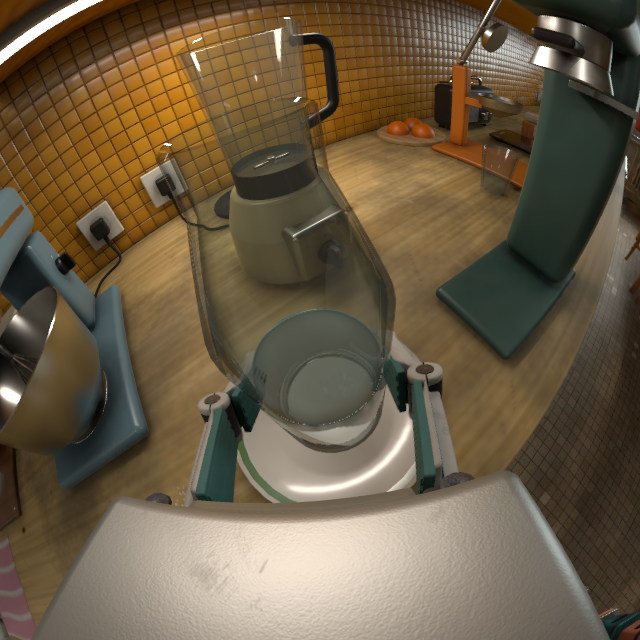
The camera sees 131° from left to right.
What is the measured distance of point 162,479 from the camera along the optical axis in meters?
0.234

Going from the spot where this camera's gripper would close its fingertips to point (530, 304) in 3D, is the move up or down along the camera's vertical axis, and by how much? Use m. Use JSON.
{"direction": "up", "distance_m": 0.049}

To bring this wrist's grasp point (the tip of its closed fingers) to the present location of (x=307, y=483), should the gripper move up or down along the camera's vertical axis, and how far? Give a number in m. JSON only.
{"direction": "down", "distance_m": 0.112}

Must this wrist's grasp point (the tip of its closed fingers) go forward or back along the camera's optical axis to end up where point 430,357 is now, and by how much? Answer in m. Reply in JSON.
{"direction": "forward", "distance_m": 0.106}

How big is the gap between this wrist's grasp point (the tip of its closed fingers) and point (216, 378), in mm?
180

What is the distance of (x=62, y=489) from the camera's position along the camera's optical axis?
221mm

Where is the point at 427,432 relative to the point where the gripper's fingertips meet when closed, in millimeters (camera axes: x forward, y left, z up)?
(-87, -35, -7)

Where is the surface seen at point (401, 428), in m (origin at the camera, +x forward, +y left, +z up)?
(0.231, -0.073, -0.098)

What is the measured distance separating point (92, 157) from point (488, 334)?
2.341ft

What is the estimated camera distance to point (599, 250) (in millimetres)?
321

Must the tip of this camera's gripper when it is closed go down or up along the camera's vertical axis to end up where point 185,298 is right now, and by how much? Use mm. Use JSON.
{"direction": "up", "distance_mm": 63}

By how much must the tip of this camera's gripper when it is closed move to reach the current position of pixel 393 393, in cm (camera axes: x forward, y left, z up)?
(-2.9, -3.8, -0.9)

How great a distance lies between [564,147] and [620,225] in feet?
10.915

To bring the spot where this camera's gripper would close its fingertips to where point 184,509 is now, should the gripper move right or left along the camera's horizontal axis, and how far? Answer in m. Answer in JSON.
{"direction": "left", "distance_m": 0.030}

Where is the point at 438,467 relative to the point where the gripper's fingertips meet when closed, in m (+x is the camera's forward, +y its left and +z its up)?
(-0.102, -0.034, -0.012)

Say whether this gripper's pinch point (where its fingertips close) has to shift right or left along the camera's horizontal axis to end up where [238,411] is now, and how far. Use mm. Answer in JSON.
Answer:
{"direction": "left", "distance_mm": 42}

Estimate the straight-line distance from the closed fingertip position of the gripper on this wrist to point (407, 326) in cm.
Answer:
16.6

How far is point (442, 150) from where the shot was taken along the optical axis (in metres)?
0.553

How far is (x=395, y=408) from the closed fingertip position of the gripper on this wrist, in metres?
0.115

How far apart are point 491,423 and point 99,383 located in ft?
1.406
